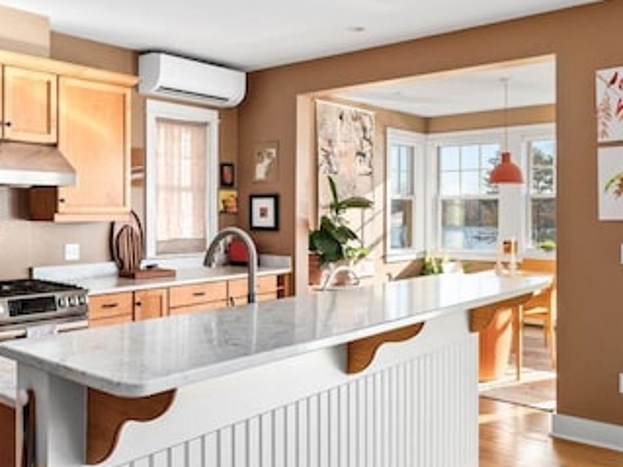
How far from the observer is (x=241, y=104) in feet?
19.3

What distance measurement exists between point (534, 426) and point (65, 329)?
2.88 metres

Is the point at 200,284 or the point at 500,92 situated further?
the point at 500,92

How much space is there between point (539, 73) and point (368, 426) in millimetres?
4334

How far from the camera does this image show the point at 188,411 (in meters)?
1.79

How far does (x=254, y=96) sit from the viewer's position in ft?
19.1

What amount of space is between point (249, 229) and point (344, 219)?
43.9 inches

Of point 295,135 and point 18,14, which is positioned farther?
point 295,135

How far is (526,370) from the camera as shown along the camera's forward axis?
19.7 feet

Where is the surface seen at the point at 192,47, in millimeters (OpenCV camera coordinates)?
(-884, -1374, 4931)

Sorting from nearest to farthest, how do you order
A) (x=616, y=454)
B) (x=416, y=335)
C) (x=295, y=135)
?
(x=416, y=335) → (x=616, y=454) → (x=295, y=135)

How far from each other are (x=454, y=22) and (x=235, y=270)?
236 centimetres

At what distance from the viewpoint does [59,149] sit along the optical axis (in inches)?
158

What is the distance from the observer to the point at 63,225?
14.5 ft

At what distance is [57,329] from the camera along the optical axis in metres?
3.55

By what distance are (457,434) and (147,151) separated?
2998mm

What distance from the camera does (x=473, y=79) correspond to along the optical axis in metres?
6.10

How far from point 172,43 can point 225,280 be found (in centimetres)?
175

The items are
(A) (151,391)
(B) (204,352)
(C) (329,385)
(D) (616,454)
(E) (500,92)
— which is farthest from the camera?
(E) (500,92)

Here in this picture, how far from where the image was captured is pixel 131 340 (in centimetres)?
164

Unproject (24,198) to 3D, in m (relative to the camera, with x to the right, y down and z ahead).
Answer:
(-1.83, -0.22, 4.14)

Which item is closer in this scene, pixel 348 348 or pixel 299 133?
pixel 348 348

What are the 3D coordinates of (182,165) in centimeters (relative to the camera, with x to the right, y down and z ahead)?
(-105, -56, 545)
